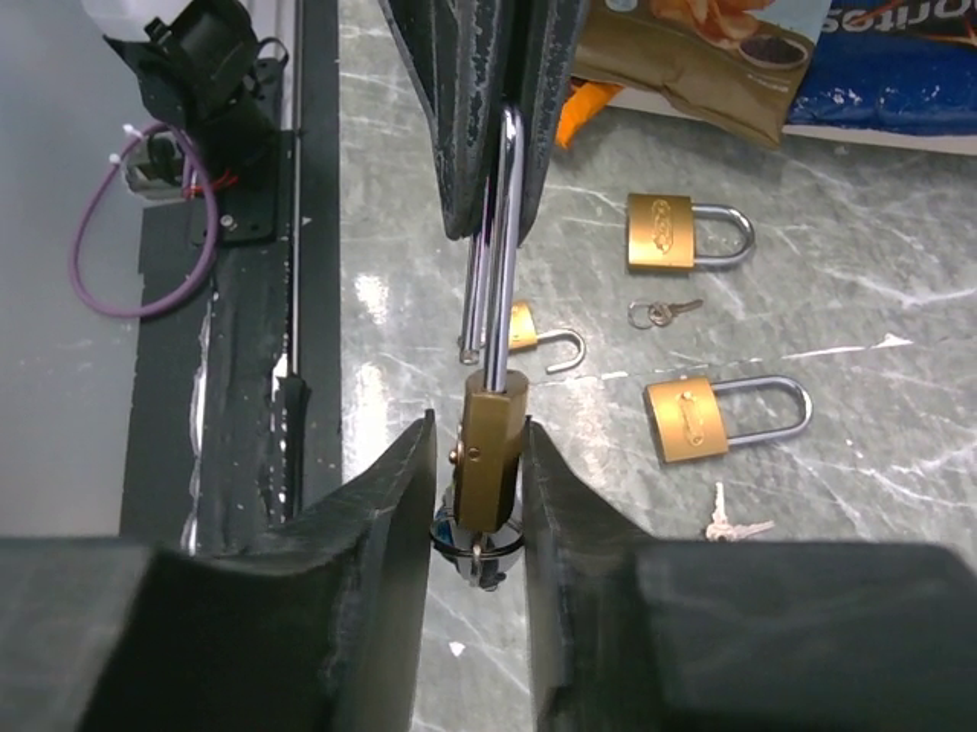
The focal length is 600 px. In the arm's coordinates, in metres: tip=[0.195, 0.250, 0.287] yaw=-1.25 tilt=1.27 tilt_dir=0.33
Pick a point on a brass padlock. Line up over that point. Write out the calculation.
Brass padlock: at (495, 443)
Going straight down, the gripper lands at: (478, 437)
Offset right in the picture ≈ 0.006 m
Offset up in the picture ≈ -0.010 m
Picture right, in the arm's axes = (cos(yaw), sin(yaw)) = (cos(-1.25), sin(-1.25)) = (0.315, -0.949)
Picture up, in the arm's axes = (-sin(yaw), cos(yaw)) = (0.949, 0.315)
Move = offset right × picture right + offset up × picture up = 0.006 × (0.315, -0.949) + (-0.010) × (0.949, 0.315) = (-0.008, -0.009) m
Goal = tip + move = (0.195, 0.250) + (-0.008, -0.009) = (0.187, 0.241) m
Length of the move = √((-0.008)² + (-0.009)²) = 0.012 m
Lined up already (within 0.02 m)? 0.012 < 0.02, so yes
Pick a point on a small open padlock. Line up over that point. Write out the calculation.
Small open padlock: at (533, 336)
Going straight down, the gripper lands at: (478, 437)
Offset right in the picture ≈ 0.019 m
Offset up in the picture ≈ 0.151 m
Picture right, in the arm's axes = (cos(yaw), sin(yaw)) = (cos(-1.25), sin(-1.25)) = (0.315, -0.949)
Picture up, in the arm's axes = (-sin(yaw), cos(yaw)) = (0.949, 0.315)
Move = offset right × picture right + offset up × picture up = 0.019 × (0.315, -0.949) + 0.151 × (0.949, 0.315) = (0.149, 0.030) m
Goal = tip + move = (0.195, 0.250) + (0.149, 0.030) = (0.344, 0.280) m
Length of the move = √(0.149² + 0.030²) = 0.152 m
Lined up already (within 0.02 m)? 0.152 ≥ 0.02, so no
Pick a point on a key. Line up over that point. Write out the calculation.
Key: at (483, 546)
Going straight down, the gripper lands at: (478, 437)
Offset right in the picture ≈ 0.004 m
Offset up in the picture ≈ -0.028 m
Picture right, in the arm's axes = (cos(yaw), sin(yaw)) = (cos(-1.25), sin(-1.25)) = (0.315, -0.949)
Picture up, in the arm's axes = (-sin(yaw), cos(yaw)) = (0.949, 0.315)
Move = offset right × picture right + offset up × picture up = 0.004 × (0.315, -0.949) + (-0.028) × (0.949, 0.315) = (-0.025, -0.013) m
Goal = tip + move = (0.195, 0.250) + (-0.025, -0.013) = (0.170, 0.237) m
Length of the move = √((-0.025)² + (-0.013)²) = 0.028 m
Lined up already (within 0.02 m)? 0.028 ≥ 0.02, so no
